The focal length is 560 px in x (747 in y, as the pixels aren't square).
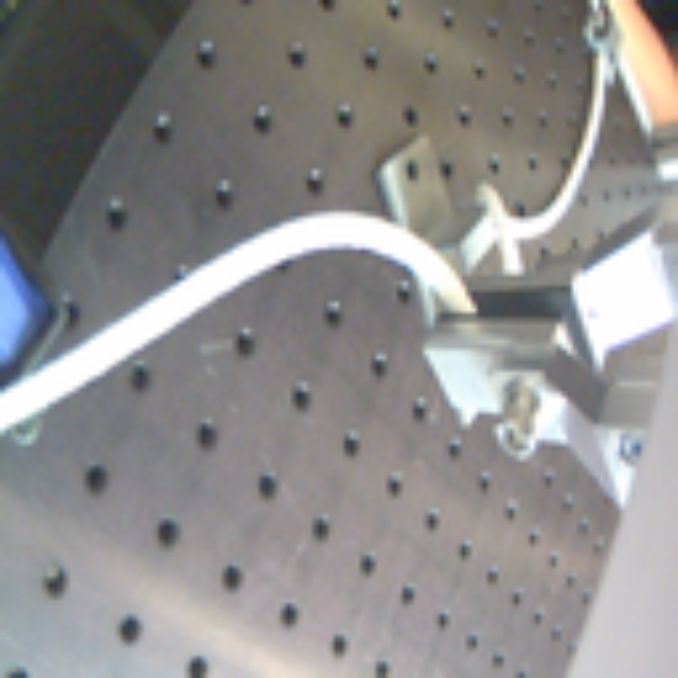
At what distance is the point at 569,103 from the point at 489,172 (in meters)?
0.098

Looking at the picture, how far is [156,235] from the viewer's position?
155 mm

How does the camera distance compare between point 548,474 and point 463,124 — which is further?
point 548,474

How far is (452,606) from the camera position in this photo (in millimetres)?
227

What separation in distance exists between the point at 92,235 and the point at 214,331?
4.3 cm

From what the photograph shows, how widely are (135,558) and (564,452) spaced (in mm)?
227

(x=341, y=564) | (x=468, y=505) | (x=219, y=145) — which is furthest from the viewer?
(x=468, y=505)

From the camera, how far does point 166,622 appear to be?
15.3cm

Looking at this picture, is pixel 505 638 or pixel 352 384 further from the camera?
pixel 505 638

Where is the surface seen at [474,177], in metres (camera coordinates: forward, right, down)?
(0.242, 0.063, -0.054)

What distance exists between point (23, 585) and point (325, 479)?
10.1 centimetres

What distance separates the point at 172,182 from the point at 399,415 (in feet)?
0.348

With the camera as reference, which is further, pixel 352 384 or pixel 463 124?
pixel 463 124

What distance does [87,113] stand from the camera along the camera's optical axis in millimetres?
285

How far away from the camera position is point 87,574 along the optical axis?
5.49 inches

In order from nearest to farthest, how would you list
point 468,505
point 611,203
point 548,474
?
point 468,505 → point 548,474 → point 611,203

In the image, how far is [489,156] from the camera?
0.251 metres

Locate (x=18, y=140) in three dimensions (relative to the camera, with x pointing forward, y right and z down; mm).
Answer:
(261, -169, -80)

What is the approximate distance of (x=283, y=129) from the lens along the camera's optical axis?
18.3 cm

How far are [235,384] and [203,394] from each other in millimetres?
11

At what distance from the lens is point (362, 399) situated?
19.9 cm

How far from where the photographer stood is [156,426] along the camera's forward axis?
154mm

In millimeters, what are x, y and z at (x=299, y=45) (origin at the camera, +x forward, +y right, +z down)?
(188, -12, -78)
